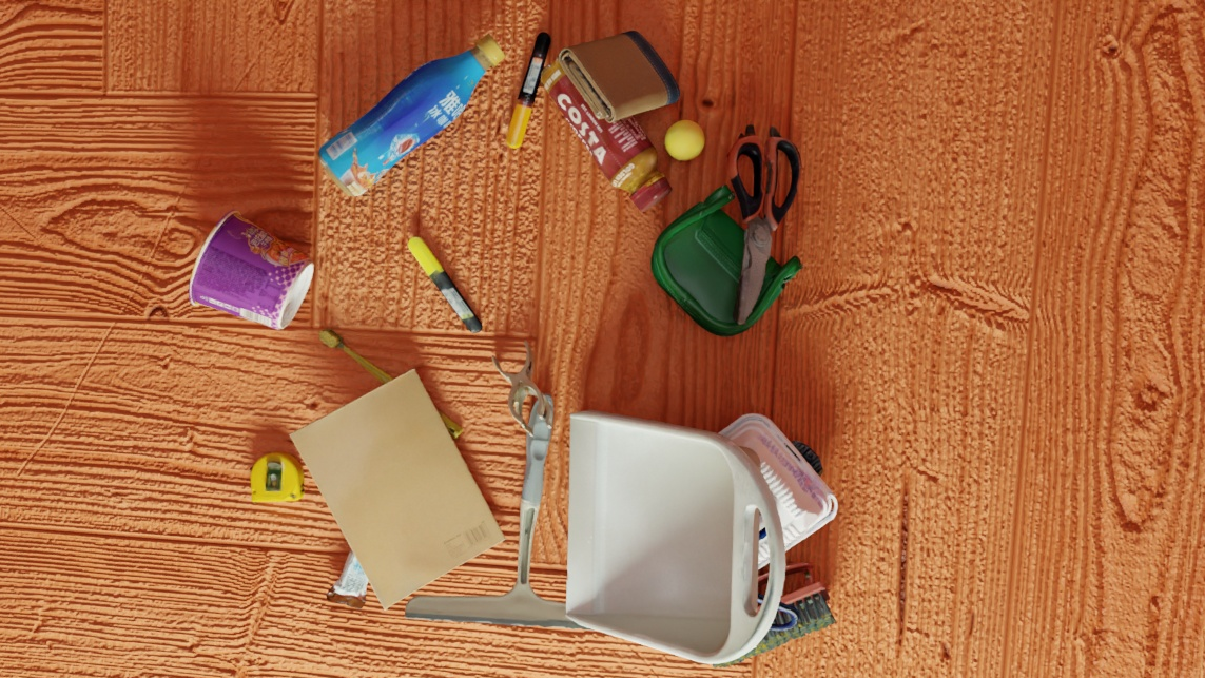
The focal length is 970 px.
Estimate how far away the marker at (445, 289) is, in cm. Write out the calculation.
Edge pixels: (411, 237), (477, 332)
Physical size parallel to the image plane ≈ 12.5 cm
Size in the image = sqrt((477 - 411)^2 + (332 - 237)^2) = 116 px
Distance from the camera = focal length * physical size / size in the image = 970 * 12.5 / 116 = 104.5 cm
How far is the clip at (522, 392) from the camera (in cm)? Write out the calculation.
Edge pixels: (496, 355), (528, 436)
Physical size parallel to the image plane ≈ 9.2 cm
Size in the image = sqrt((528 - 496)^2 + (436 - 355)^2) = 87 px
Distance from the camera = focal length * physical size / size in the image = 970 * 9.2 / 87 = 102.6 cm
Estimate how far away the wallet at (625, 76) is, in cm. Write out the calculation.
Edge pixels: (558, 54), (678, 99)
Physical size parallel to the image plane ≈ 12.7 cm
Size in the image = sqrt((678 - 558)^2 + (99 - 54)^2) = 128 px
Distance from the camera = focal length * physical size / size in the image = 970 * 12.7 / 128 = 96.2 cm
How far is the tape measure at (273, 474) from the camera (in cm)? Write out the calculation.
Edge pixels: (250, 478), (303, 478)
Physical size parallel to the image plane ≈ 5.9 cm
Size in the image = 303 - 250 = 53 px
Distance from the camera = focal length * physical size / size in the image = 970 * 5.9 / 53 = 108.0 cm
